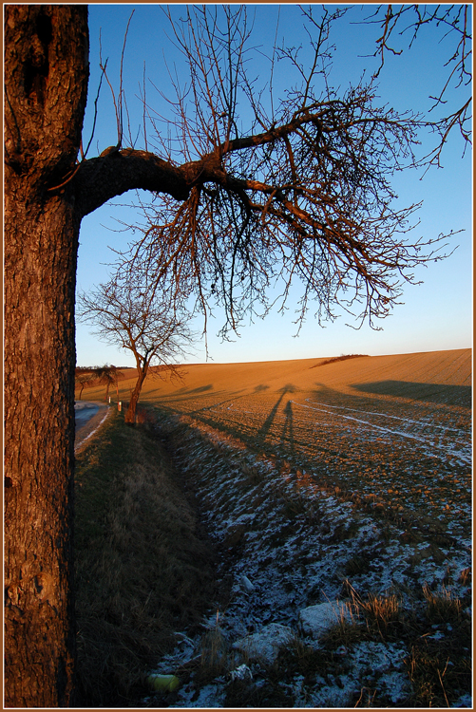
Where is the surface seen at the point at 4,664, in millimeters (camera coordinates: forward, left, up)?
(2090, 1401, -1848)

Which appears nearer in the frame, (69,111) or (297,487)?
(69,111)

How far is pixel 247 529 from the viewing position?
23.9 feet

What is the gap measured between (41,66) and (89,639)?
15.8ft

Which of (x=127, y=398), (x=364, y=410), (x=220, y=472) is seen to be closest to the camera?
(x=220, y=472)

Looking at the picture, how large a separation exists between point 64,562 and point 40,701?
2.71 ft

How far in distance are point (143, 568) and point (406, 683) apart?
12.8ft

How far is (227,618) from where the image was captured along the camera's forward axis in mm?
4703

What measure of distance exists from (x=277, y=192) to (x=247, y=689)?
4.93 metres

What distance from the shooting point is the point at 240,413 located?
78.0ft

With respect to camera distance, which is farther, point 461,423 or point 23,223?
point 461,423

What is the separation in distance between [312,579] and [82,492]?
5124 millimetres

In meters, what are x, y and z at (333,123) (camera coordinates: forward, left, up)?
(4.29, -1.17, 2.86)

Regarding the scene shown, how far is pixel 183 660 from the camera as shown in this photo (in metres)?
3.70

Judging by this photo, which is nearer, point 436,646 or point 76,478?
point 436,646

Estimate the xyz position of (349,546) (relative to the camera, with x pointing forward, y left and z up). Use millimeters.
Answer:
(5617, -1791, -3070)

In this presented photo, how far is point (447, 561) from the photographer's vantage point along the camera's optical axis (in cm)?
470

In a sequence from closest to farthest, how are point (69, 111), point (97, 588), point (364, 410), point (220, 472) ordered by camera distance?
point (69, 111) < point (97, 588) < point (220, 472) < point (364, 410)

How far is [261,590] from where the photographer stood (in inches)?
211

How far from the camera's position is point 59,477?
223 centimetres

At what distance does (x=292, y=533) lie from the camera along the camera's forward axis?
6.61 metres

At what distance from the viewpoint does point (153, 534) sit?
6730 millimetres

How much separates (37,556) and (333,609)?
3.52 meters
